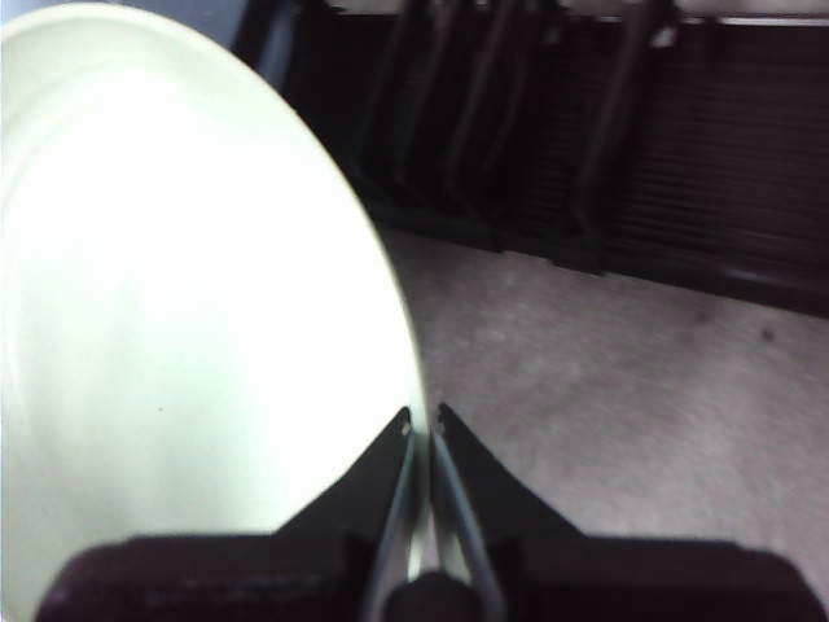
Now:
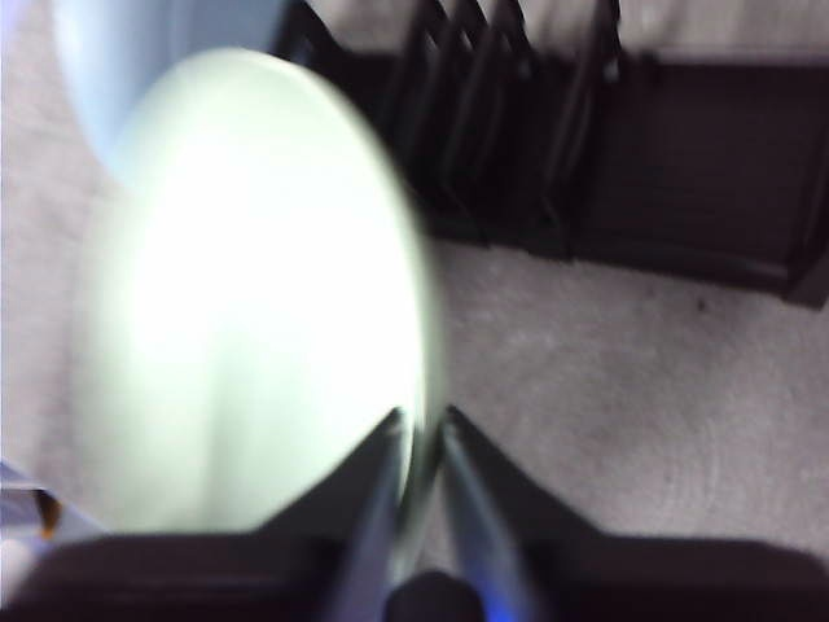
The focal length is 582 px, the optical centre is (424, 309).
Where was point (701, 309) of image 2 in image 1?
[767, 339]
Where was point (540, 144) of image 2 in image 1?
[569, 127]
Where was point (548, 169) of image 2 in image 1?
[585, 167]
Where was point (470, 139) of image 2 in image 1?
[484, 123]
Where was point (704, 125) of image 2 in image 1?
[776, 108]
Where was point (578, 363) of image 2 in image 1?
[609, 398]
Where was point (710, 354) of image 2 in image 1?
[776, 398]
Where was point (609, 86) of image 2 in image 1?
[656, 53]
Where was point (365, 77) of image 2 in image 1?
[360, 41]
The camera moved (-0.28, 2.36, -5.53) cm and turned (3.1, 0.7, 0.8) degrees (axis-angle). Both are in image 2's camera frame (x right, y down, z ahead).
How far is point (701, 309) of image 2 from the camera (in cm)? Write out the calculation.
Match in image 1: (767, 339)
Lens distortion: small
With the camera's turn undone = (767, 339) rotated by (-3.1, -0.7, -0.8) degrees = (759, 366)
Shift in x = 759 - 701 = 58 px
Pixels from centre = 759 - 424 = 335 px
Depth = (focal length * move right - pixels from centre * move ahead) / shift = (582 * (-0.28) - 335 * (-5.53)) / 58 = (-162.96 - (-1852.55)) / 58 = 1689.59 / 58 = 29.1 cm
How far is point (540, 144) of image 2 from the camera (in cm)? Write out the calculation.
Match in image 1: (569, 127)
Lens distortion: small
With the camera's turn undone = (569, 127) rotated by (-3.1, -0.7, -0.8) degrees = (557, 160)
Shift in x = 557 - 540 = 17 px
Pixels from centre = 557 - 424 = 133 px
Depth = (focal length * move right - pixels from centre * move ahead) / shift = (582 * (-0.28) - 133 * (-5.53)) / 17 = (-162.96 - (-735.49)) / 17 = 572.53 / 17 = 33.7 cm
